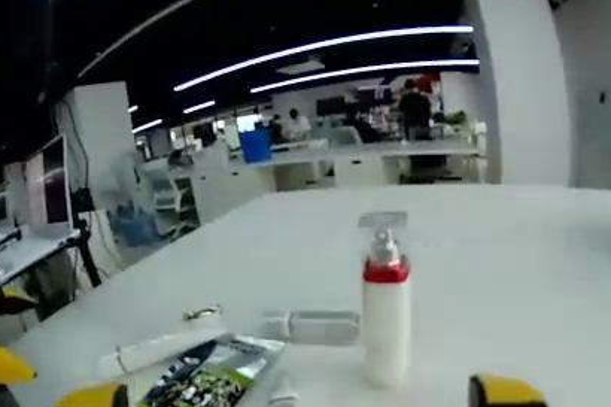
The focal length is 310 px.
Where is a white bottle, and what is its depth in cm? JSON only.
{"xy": [385, 292], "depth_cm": 23.9}
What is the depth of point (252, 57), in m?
4.59
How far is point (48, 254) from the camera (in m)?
0.54
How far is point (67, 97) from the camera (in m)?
3.48
